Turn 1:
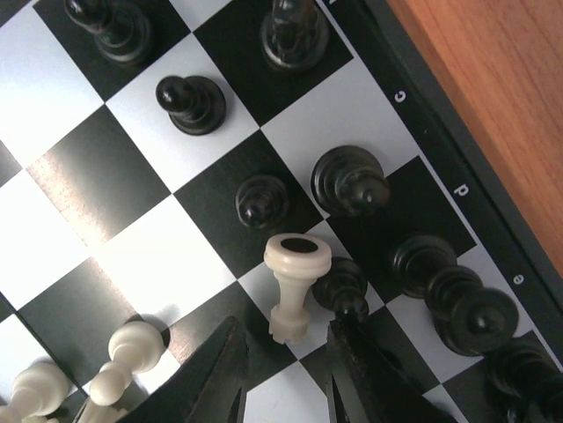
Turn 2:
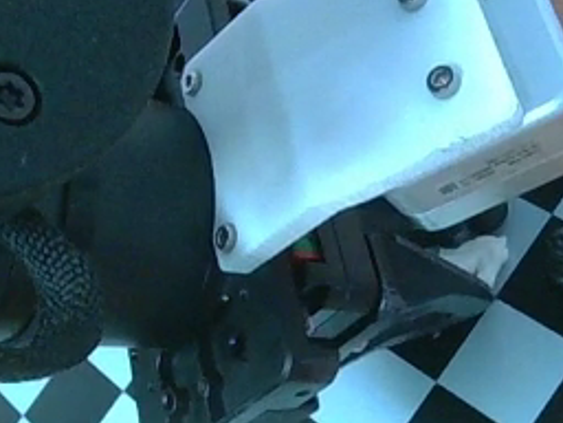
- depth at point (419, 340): 26.4 centimetres.
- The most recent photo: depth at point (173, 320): 18.6 centimetres.
